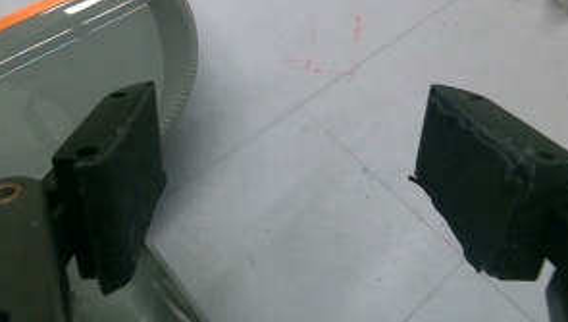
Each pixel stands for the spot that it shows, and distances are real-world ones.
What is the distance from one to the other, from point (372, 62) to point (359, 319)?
0.12 m

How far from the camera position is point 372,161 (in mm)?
178

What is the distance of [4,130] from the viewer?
0.18 m

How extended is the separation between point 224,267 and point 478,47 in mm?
166

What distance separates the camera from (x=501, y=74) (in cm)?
20.4

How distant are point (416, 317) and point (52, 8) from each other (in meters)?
0.22

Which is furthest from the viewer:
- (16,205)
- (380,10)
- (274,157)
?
(380,10)

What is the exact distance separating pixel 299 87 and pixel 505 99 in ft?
0.31

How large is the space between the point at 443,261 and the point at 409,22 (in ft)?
0.42

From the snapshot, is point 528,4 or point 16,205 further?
point 528,4

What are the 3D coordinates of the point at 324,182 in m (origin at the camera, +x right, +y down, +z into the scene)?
(0.016, 0.009, 0.172)

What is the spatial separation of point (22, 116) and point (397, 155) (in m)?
0.17

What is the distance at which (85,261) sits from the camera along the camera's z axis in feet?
0.26

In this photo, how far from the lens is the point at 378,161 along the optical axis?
7.00 inches

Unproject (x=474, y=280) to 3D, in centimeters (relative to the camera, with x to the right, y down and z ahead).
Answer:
(6.8, 4.3, 15.3)

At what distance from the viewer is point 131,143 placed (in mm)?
87

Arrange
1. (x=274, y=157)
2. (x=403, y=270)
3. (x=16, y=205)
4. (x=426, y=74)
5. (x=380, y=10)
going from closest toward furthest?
(x=16, y=205) < (x=403, y=270) < (x=274, y=157) < (x=426, y=74) < (x=380, y=10)

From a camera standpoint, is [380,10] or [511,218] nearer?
[511,218]

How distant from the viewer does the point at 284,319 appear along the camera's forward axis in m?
0.14

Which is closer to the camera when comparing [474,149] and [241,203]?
[474,149]

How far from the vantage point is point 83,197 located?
0.07 m

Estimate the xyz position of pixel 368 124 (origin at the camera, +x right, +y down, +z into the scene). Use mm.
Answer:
(37, -16, 187)

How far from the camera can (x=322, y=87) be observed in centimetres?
19.7
